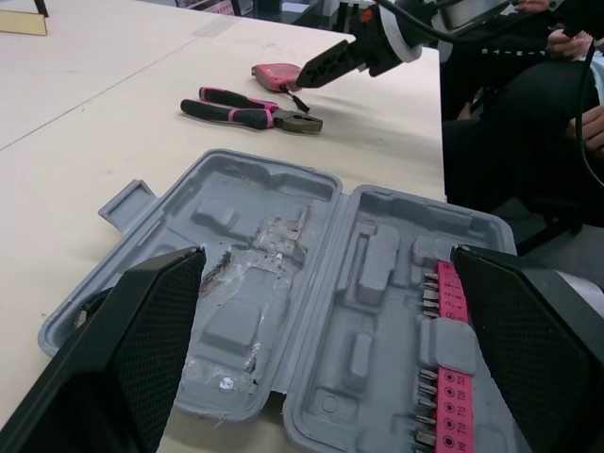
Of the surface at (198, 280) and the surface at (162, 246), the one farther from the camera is the surface at (162, 246).
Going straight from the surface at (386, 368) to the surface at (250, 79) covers 42.7 cm.
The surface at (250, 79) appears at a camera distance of 50.5 cm.
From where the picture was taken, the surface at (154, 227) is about 25.6 cm away.
